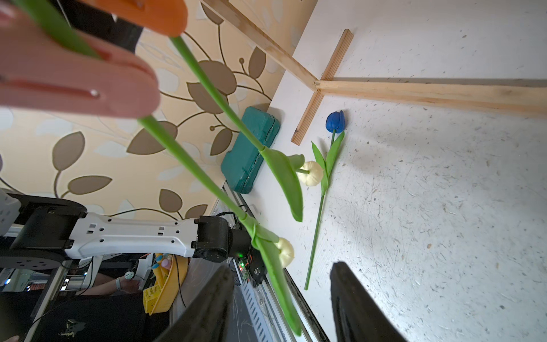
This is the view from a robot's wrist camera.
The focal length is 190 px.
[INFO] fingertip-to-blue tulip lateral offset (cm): 11 right
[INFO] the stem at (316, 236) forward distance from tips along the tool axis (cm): 21
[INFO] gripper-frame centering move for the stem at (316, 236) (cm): 7 right, 18 down
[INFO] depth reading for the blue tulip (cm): 37
